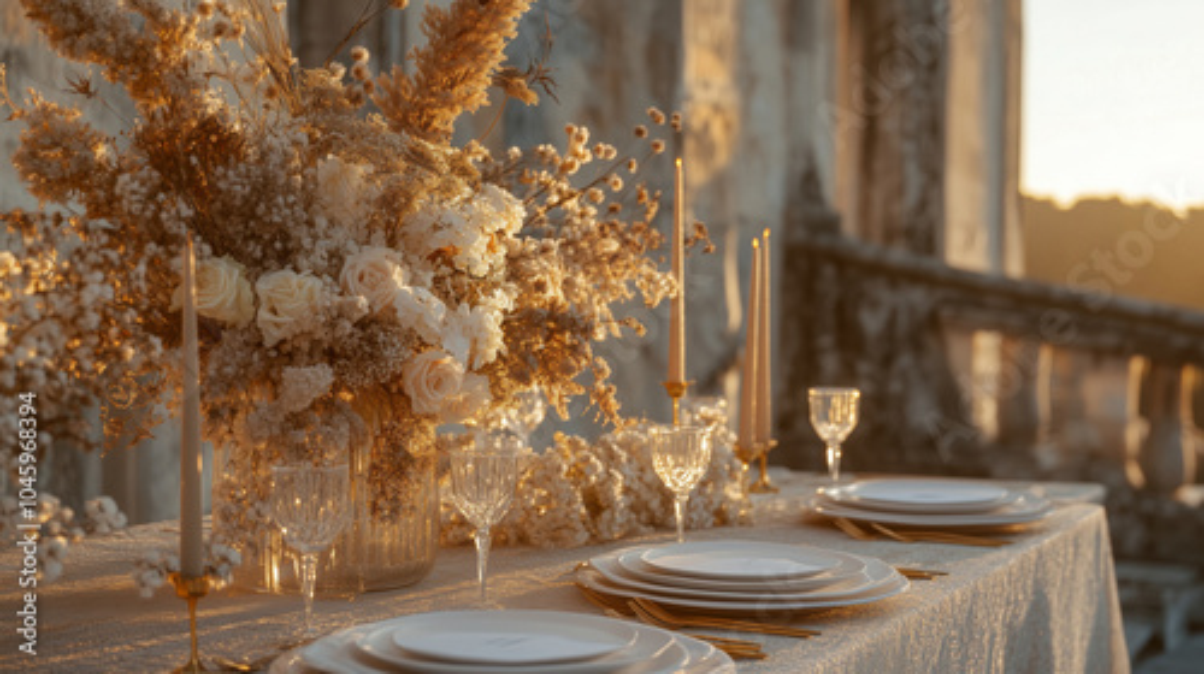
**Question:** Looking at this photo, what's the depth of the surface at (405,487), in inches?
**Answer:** 73.5 inches

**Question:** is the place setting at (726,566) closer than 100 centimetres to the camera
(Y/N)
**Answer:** N

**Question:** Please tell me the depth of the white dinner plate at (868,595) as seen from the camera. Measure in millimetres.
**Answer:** 1800 millimetres

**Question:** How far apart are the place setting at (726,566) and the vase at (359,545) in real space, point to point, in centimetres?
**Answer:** 33.8 centimetres

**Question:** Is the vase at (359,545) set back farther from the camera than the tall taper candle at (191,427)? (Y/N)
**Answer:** Y

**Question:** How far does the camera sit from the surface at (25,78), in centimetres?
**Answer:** 247.4 centimetres

